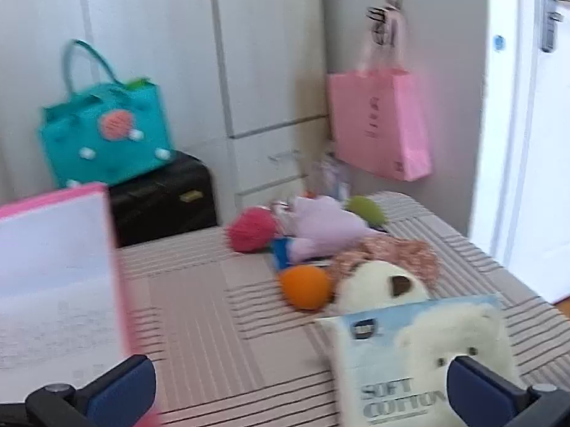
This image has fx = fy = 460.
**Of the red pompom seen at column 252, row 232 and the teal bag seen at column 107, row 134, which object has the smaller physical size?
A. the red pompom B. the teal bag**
A

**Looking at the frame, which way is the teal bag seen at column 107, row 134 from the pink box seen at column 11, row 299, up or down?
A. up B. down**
A

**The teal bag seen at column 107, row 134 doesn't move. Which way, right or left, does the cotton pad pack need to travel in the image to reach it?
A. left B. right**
A

